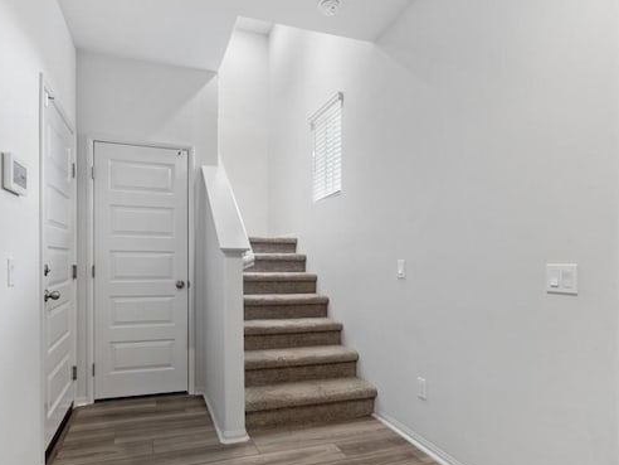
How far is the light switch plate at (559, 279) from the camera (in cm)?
150.6
